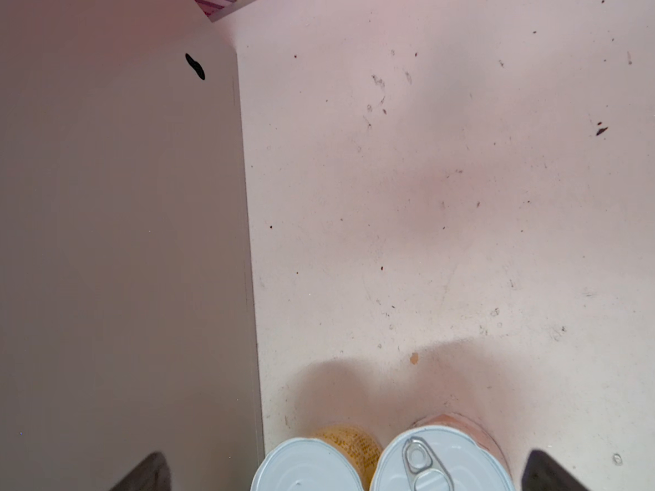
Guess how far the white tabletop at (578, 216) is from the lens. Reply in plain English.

9.8 inches or so.

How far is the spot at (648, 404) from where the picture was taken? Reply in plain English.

Roughly 8.2 inches from the viewpoint.

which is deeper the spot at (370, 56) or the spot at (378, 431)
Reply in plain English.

It's the spot at (370, 56).

